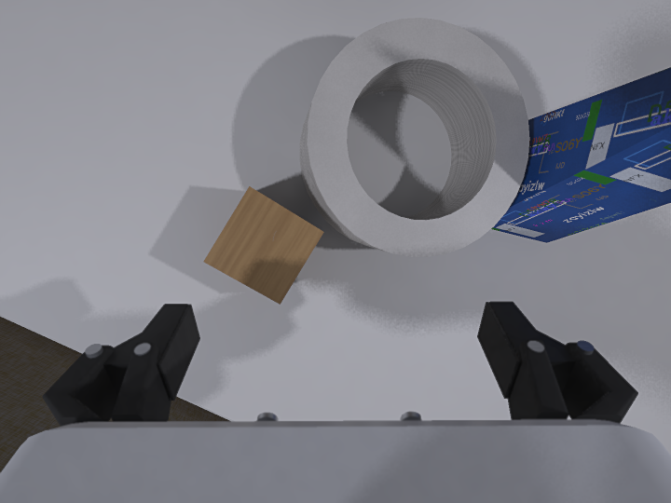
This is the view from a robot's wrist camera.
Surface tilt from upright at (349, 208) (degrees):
90°
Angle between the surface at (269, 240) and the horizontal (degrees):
0°
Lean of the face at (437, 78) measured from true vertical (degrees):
0°
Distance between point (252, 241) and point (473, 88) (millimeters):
132 millimetres
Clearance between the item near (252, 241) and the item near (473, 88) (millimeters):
8 millimetres
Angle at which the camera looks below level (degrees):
79°
